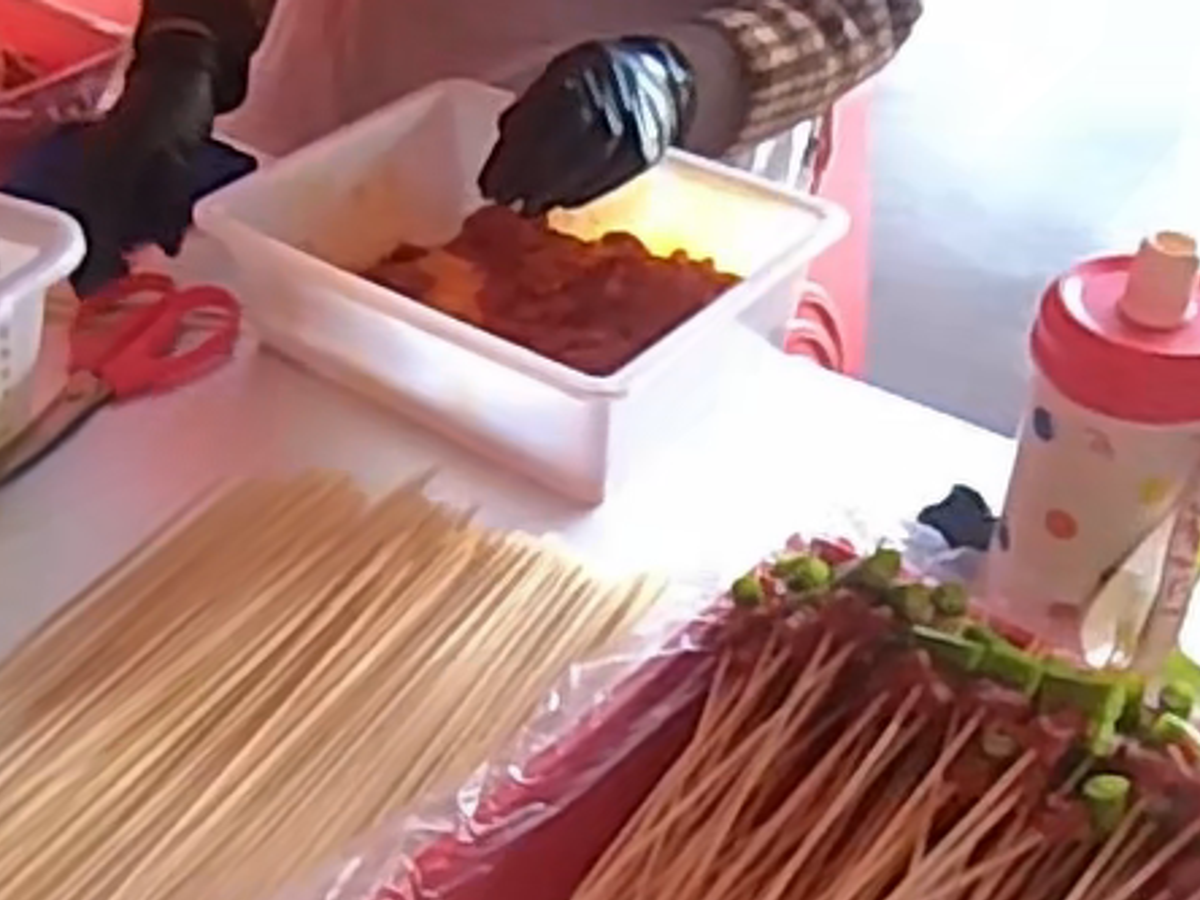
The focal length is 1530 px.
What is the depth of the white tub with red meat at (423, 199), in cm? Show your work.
Endpoints: (239, 182), (704, 413)
Physical size ≈ 31.1 cm
Size in pixels = sqrt((704 - 239)^2 + (413 - 182)^2) = 519 px
Depth = focal length * physical size / size in pixels = 1530 * 31.1 / 519 = 91.7 cm
